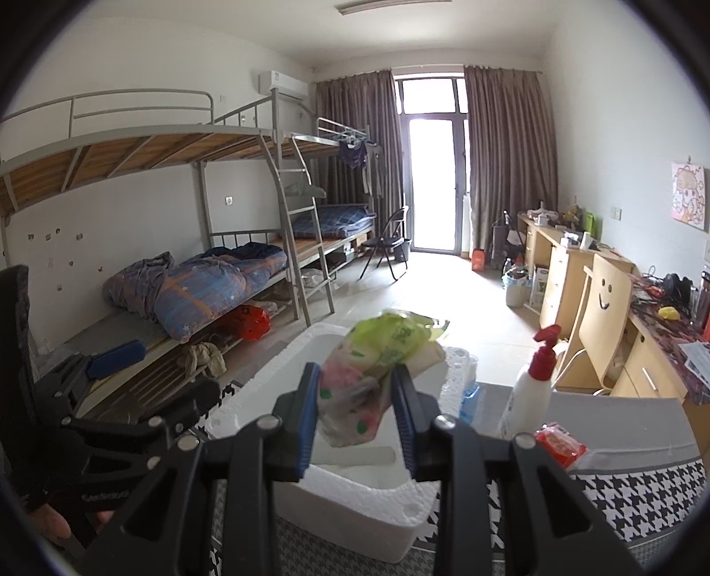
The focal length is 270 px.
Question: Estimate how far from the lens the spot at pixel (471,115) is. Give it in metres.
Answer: Approx. 2.608 m

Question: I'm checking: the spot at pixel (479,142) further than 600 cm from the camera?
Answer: No

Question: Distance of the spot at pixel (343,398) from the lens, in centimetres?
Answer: Approx. 10.9 cm

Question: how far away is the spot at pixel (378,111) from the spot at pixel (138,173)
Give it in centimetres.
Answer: Approx. 299.7 cm

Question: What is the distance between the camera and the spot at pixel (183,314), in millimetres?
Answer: Approx. 1067 mm

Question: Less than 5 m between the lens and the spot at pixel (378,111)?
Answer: Yes

